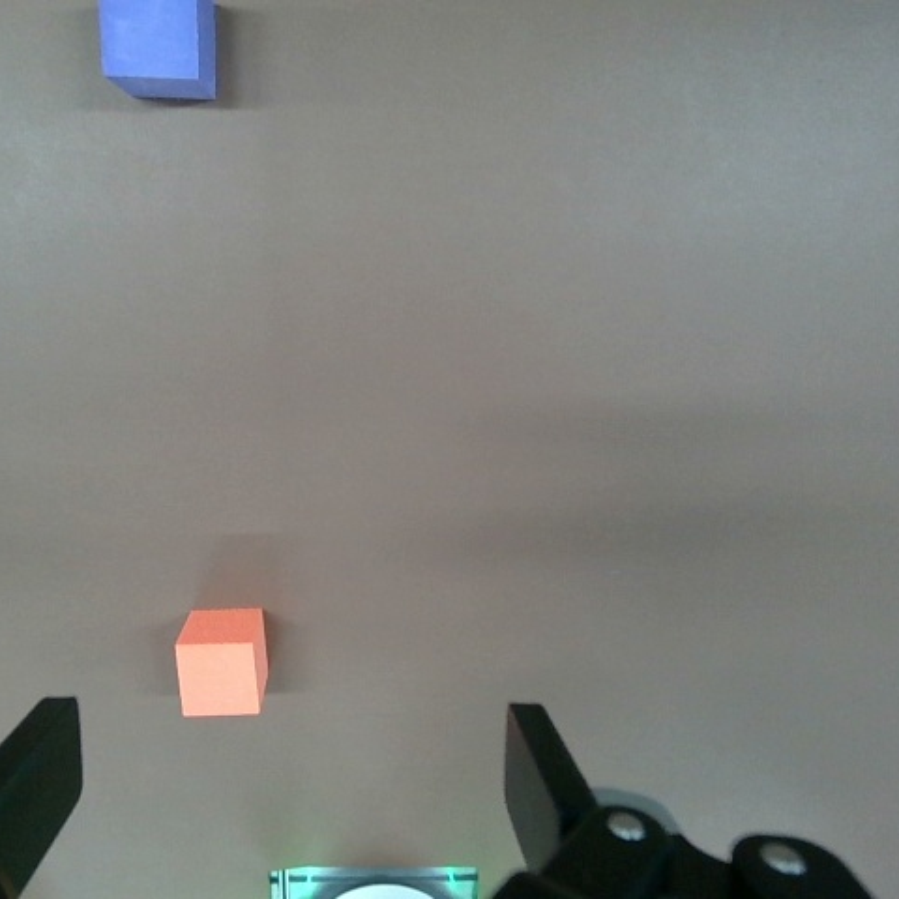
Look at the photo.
[INFO] tool tip to the purple block seen at (158, 47) along axis: 12.3 inches
[INFO] fingertips to the orange block seen at (221, 662): 16.3 inches
[INFO] Vertical direction from the tool axis to the purple block seen at (158, 47) in wrist view: up
[INFO] sideways alignment to the purple block seen at (158, 47): left by 4.0 inches
